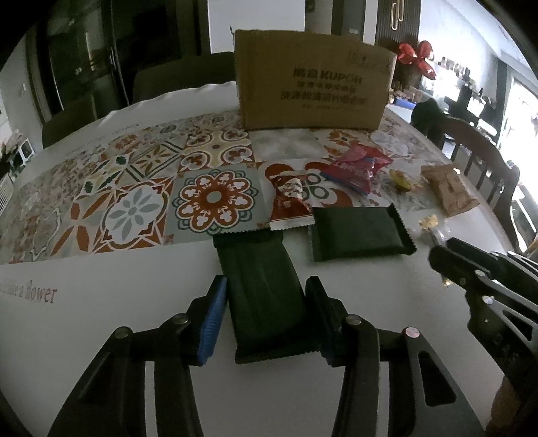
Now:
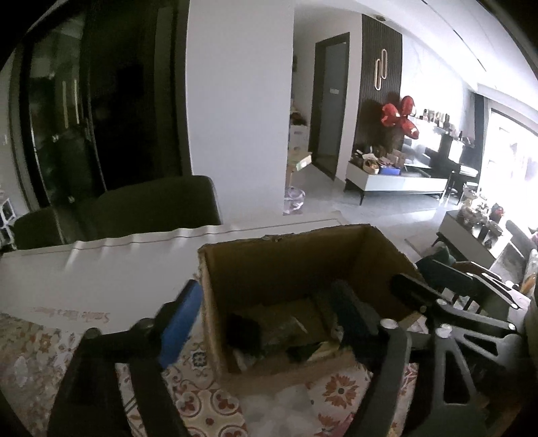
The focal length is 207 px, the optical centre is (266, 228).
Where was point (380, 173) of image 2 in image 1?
[395, 103]
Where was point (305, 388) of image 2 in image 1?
[309, 131]
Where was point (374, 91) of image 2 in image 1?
[391, 31]
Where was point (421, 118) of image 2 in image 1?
[439, 64]
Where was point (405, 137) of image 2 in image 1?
[423, 77]
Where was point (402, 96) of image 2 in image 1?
[420, 40]
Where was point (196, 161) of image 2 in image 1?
hidden
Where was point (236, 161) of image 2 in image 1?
hidden
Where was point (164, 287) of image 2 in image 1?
[194, 102]
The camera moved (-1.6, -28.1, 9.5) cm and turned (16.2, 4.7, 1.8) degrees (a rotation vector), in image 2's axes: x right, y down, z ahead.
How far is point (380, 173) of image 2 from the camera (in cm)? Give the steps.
In image 1: (395, 103)
Lens distortion: too large to triangulate
Depth ≈ 194.5 cm
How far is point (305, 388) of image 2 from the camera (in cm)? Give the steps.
In image 1: (309, 131)
Lens distortion: too large to triangulate
Depth ≈ 21.8 cm
